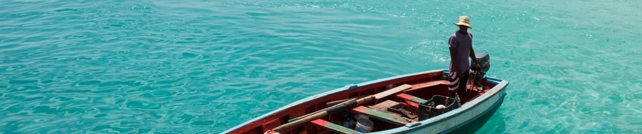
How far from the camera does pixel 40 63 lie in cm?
1767

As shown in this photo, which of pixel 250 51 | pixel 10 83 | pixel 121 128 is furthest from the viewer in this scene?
pixel 250 51

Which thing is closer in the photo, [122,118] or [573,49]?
[122,118]

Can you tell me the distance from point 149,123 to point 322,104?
3.92m

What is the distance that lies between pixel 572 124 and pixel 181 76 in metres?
9.17

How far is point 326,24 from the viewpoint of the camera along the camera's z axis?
22.5m

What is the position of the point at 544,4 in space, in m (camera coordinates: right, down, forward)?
(8.83, -2.46, 26.28)

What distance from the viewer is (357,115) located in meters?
11.2

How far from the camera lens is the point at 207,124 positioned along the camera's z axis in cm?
1338

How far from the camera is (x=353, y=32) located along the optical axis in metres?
21.3

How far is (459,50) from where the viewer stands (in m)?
11.7

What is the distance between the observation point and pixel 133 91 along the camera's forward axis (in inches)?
605

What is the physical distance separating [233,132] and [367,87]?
11.1 feet

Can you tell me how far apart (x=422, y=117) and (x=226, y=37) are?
434 inches

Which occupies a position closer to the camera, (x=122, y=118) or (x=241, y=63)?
(x=122, y=118)

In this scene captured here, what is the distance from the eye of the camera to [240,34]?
69.5 ft

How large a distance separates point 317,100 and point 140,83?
617cm

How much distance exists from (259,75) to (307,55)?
7.36 ft

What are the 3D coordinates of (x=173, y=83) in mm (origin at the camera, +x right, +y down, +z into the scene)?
(-3472, 397, 16020)

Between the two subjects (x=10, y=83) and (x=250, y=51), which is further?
(x=250, y=51)

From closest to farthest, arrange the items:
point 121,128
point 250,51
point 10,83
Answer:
point 121,128
point 10,83
point 250,51

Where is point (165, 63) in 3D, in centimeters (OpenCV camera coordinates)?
(-405, -9, 1772)

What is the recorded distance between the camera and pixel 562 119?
13.8 meters
